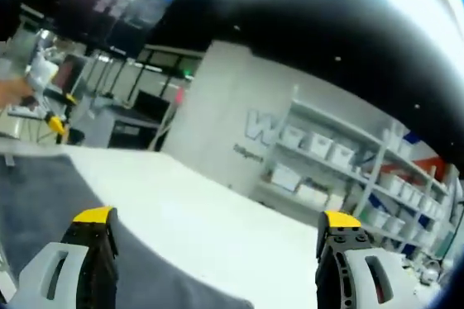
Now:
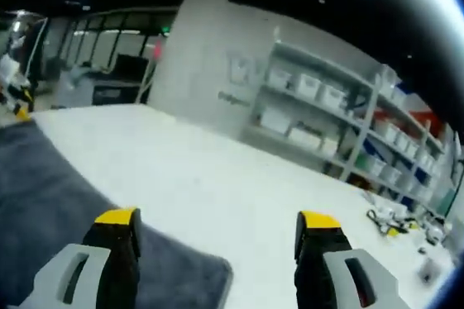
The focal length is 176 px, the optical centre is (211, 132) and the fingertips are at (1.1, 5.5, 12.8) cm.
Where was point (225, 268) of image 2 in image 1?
[249, 307]
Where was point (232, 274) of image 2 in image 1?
out of view
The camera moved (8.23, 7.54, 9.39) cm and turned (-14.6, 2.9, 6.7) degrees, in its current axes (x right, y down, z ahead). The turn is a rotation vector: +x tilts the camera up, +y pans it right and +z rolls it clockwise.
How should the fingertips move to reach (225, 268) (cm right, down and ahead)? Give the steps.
In image 1: (249, 307)
Lens distortion: too large to triangulate
Estimated depth ≈ 21.3 cm
Right of the camera ≈ 2.2 cm
Down from the camera ≈ 21.2 cm
From the fingertips = (right, down, depth) - fingertips = (2.2, 21.2, 21.3) - (1.1, 5.5, 12.8) = (1.1, 15.7, 8.5) cm
Between the fingers? no
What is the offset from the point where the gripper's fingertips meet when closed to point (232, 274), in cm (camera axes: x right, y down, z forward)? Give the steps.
In image 1: out of view, so can't triangulate
Estimated depth ≈ 19.7 cm
Right of the camera ≈ 3.2 cm
Down from the camera ≈ 21.2 cm
From the fingertips = (right, down, depth) - fingertips = (3.2, 21.2, 19.7) - (1.1, 5.5, 12.8) = (2.1, 15.7, 6.9) cm
Between the fingers? no
